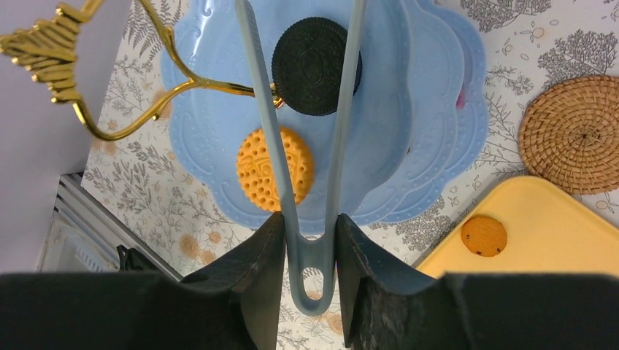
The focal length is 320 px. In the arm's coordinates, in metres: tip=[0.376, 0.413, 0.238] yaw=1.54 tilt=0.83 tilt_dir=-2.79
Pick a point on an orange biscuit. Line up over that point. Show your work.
Orange biscuit: at (255, 168)
Going straight down, the gripper lands at: (326, 208)
Error right in the picture ≈ -0.041 m
Error up in the picture ≈ 0.021 m
Picture right, in the arm's axes = (cos(yaw), sin(yaw)) = (cos(1.54), sin(1.54)) = (0.031, 1.000)
Picture up, in the arm's axes = (-sin(yaw), cos(yaw)) = (-1.000, 0.031)
Move = error right * picture right + error up * picture up = -0.041 * (0.031, 1.000) + 0.021 * (-1.000, 0.031) = (-0.022, -0.040) m
New position = tip + move = (0.376, 0.413) + (-0.022, -0.040) = (0.354, 0.373) m
Distance to move = sqrt((-0.022)^2 + (-0.040)^2) = 0.046 m
Lined up before the move (within 0.02 m)? 0.046 >= 0.02, so no
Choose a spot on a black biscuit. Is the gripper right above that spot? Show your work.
Black biscuit: at (315, 65)
Going straight down, the gripper lands at: (326, 208)
Error right in the picture ≈ -0.001 m
Error up in the picture ≈ 0.071 m
Picture right, in the arm's axes = (cos(yaw), sin(yaw)) = (cos(1.54), sin(1.54)) = (0.031, 1.000)
Picture up, in the arm's axes = (-sin(yaw), cos(yaw)) = (-1.000, 0.031)
Move = error right * picture right + error up * picture up = -0.001 * (0.031, 1.000) + 0.071 * (-1.000, 0.031) = (-0.071, 0.001) m
New position = tip + move = (0.376, 0.413) + (-0.071, 0.001) = (0.305, 0.414) m
Distance to move = sqrt((-0.071)^2 + 0.001^2) = 0.071 m
Lined up (within 0.02 m)? 0.071 >= 0.02, so no
